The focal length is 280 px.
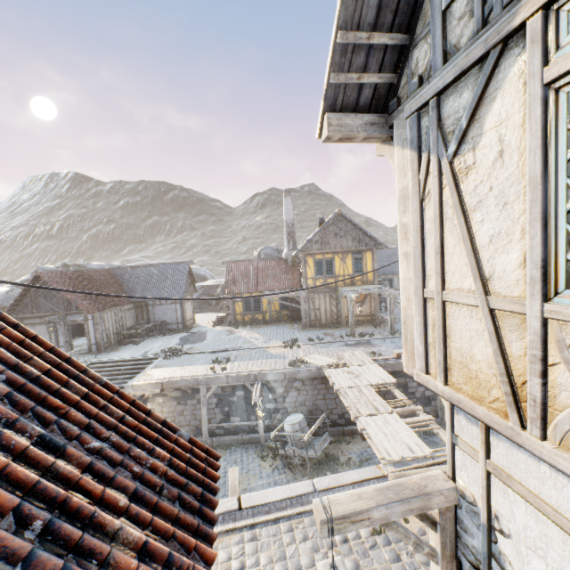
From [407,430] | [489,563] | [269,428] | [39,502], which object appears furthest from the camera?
[269,428]

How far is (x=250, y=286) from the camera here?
2559cm

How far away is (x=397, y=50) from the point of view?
3.10m

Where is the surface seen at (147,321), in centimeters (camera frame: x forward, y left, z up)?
(2494, 1204, -323)

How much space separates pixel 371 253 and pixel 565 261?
21.3 meters

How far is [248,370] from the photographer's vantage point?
47.3 ft

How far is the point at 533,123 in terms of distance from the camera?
181cm

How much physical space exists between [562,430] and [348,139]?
3415 mm

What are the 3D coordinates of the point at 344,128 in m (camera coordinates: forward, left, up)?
(3.42, -0.71, 1.88)

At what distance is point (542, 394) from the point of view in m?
1.91

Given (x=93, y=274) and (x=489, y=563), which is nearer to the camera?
(x=489, y=563)

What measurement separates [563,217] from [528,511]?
235 cm

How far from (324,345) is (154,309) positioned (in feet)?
52.1

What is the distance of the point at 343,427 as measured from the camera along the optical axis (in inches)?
552

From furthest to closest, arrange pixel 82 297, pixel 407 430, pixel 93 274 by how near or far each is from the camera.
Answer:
pixel 93 274 > pixel 82 297 > pixel 407 430

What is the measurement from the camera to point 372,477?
6859mm

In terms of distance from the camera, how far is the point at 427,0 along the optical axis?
2.79 meters

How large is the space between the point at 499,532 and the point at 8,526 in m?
3.83

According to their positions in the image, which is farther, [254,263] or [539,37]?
[254,263]

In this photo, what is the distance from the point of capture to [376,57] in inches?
122

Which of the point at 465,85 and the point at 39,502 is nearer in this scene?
the point at 39,502

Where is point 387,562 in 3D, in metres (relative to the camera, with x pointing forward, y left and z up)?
(5.09, -1.84, -4.95)

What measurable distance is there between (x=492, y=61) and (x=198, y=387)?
15152 millimetres
